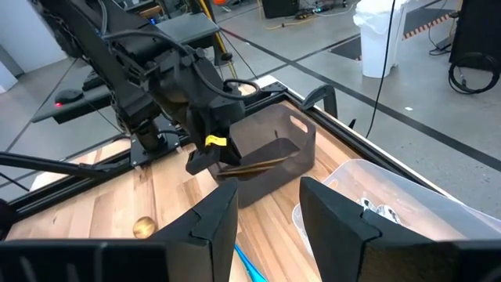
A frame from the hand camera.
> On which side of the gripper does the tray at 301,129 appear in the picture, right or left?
right
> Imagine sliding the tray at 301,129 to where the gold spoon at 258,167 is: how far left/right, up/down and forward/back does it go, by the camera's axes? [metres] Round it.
0.09 m to the left, 0.07 m down, 0.02 m back
